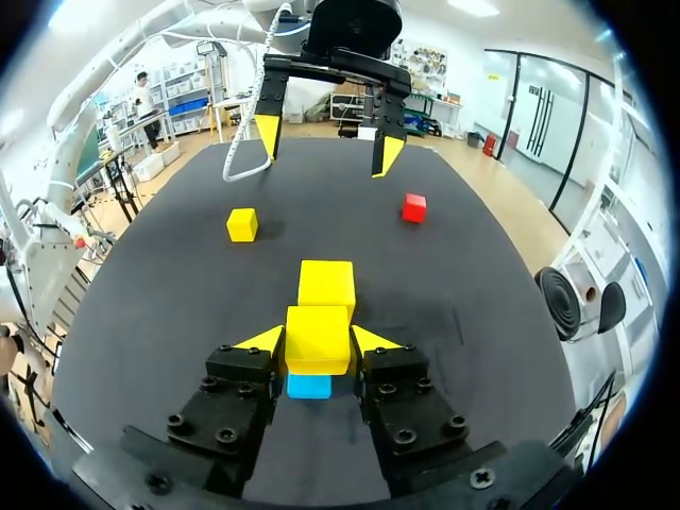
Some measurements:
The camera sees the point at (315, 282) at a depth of 12.1cm.
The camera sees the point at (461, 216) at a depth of 32.8cm.
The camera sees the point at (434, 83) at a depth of 306.6cm.
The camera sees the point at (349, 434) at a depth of 12.5cm.
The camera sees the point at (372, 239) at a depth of 27.9cm.
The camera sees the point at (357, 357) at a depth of 8.0cm.
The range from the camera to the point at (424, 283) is 23.0cm.
